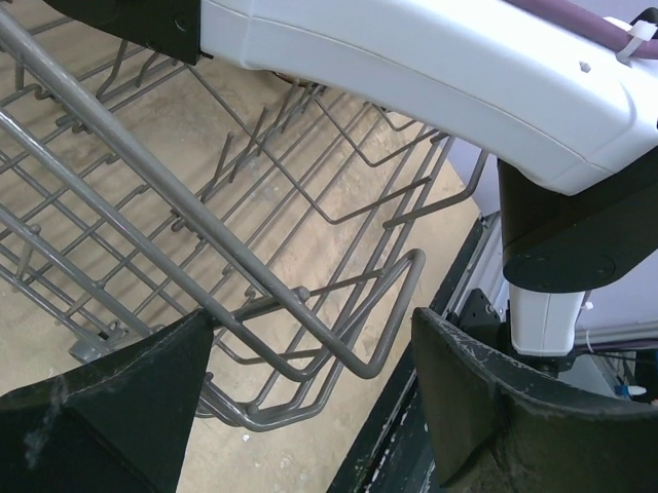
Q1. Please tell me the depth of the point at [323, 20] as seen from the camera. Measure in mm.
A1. 138 mm

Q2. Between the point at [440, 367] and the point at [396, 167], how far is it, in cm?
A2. 48.3 cm

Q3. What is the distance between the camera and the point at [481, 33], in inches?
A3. 5.4 in

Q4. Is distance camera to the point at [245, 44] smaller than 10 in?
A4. yes

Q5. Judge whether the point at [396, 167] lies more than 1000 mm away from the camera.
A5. no

